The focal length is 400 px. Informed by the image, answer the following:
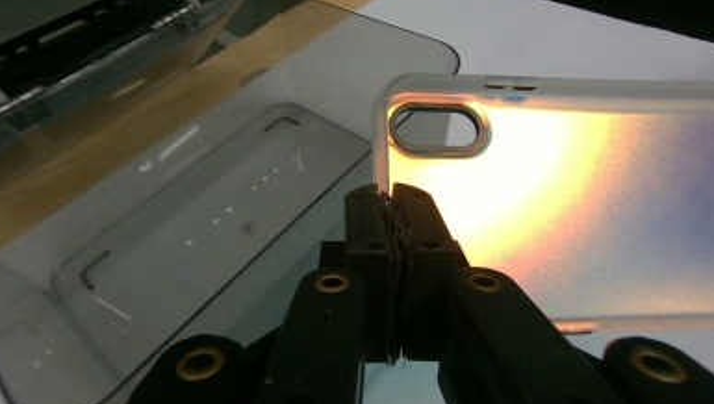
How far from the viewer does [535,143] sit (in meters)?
0.108

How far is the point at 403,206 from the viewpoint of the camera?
3.49 inches

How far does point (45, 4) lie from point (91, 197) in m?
1.416

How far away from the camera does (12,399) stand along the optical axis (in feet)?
0.370

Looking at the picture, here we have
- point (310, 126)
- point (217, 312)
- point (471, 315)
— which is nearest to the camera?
point (471, 315)

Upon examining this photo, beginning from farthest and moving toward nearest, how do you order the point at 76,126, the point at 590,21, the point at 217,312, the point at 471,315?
the point at 590,21
the point at 76,126
the point at 217,312
the point at 471,315

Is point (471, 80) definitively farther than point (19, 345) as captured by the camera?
No

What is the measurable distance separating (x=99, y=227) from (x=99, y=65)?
0.367ft

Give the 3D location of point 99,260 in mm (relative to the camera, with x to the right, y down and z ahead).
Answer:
(-170, 39, 259)

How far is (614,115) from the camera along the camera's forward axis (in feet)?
0.368

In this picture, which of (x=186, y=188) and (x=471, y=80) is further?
(x=186, y=188)

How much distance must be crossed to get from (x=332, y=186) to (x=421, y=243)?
86 mm

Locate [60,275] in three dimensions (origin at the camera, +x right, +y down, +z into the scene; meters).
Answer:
(-0.193, 0.048, 0.254)

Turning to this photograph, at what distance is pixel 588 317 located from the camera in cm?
9.7

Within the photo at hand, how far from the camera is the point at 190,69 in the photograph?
28.0 cm

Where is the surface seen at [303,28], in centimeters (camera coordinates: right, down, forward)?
(-3.7, -11.8, 27.4)

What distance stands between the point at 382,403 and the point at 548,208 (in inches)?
5.56

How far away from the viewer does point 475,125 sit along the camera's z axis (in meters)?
0.109

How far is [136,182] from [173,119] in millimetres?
55

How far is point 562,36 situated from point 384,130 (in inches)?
14.37

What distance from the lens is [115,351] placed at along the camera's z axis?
222 millimetres

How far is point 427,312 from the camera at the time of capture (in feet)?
0.260

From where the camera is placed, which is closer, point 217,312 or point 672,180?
point 672,180
